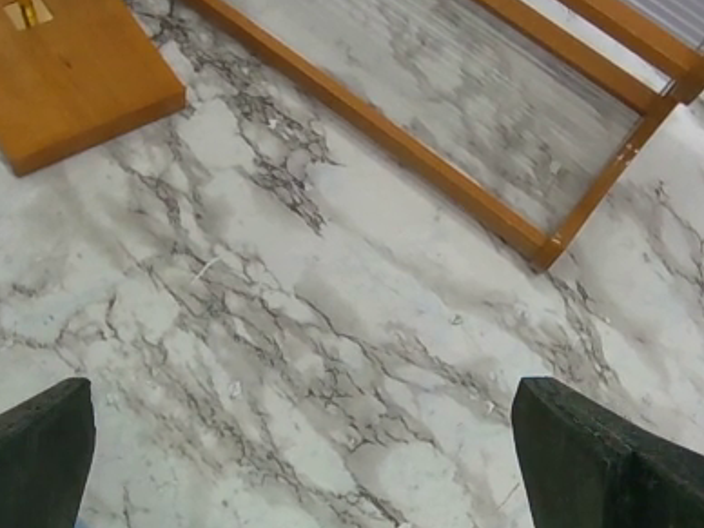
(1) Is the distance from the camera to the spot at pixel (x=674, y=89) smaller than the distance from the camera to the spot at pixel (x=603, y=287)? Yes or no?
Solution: yes
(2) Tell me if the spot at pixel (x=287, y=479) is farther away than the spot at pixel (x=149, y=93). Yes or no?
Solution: no
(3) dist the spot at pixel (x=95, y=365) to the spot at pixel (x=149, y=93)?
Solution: About 181 millimeters, straight-line.
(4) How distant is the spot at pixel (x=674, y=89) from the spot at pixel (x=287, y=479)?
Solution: My estimate is 289 millimeters.
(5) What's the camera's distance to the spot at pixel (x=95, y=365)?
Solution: Around 398 millimeters.
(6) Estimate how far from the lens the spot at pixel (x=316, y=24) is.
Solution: Approximately 547 millimeters.
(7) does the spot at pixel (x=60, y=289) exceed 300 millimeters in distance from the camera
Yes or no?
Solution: yes
